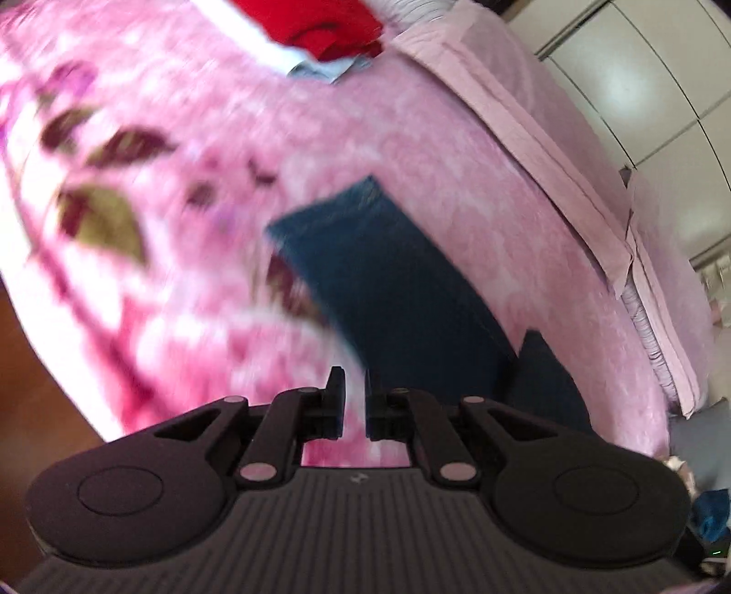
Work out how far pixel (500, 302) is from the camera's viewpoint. 0.326 metres.
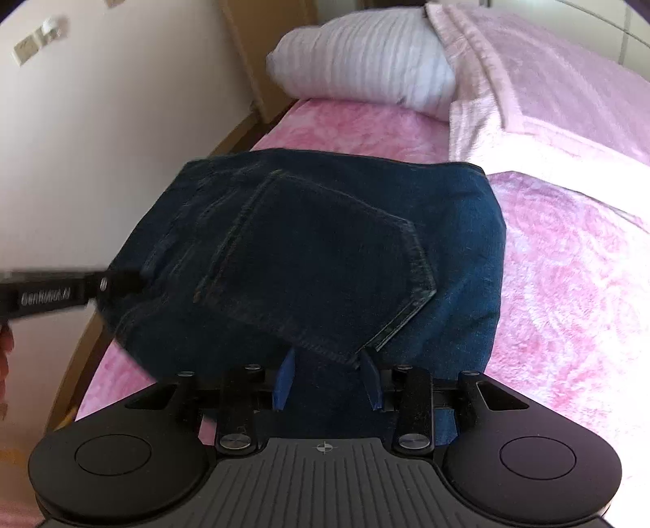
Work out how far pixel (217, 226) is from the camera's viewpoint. 0.213 metres.
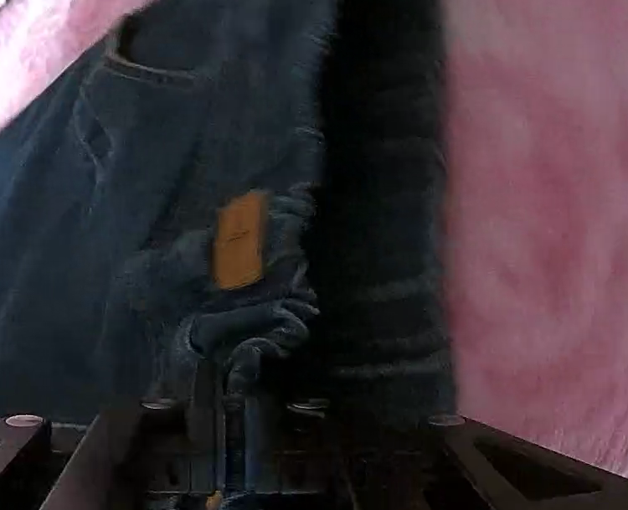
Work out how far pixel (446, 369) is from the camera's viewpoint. 0.157 metres.
